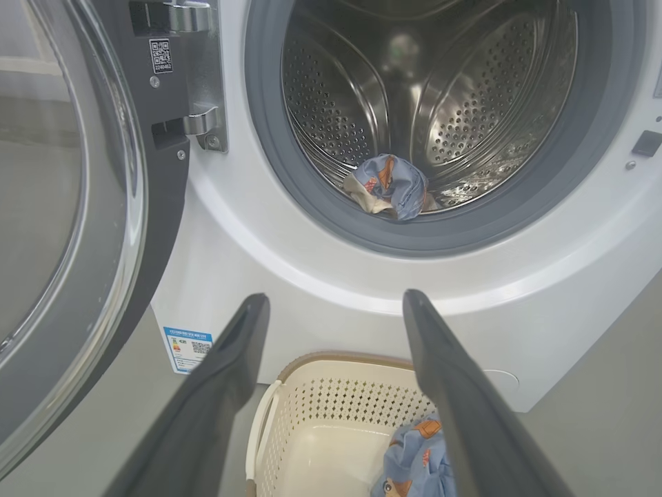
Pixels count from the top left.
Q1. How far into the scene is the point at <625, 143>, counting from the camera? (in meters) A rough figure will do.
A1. 0.29 meters.

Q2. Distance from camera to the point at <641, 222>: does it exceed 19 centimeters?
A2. Yes.

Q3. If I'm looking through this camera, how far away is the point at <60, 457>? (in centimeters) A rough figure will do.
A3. 45 centimeters.

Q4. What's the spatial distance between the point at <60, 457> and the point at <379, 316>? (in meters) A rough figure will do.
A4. 0.45 meters.

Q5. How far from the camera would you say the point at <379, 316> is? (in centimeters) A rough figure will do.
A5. 42 centimeters.

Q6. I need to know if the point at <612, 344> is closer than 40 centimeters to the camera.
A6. No.

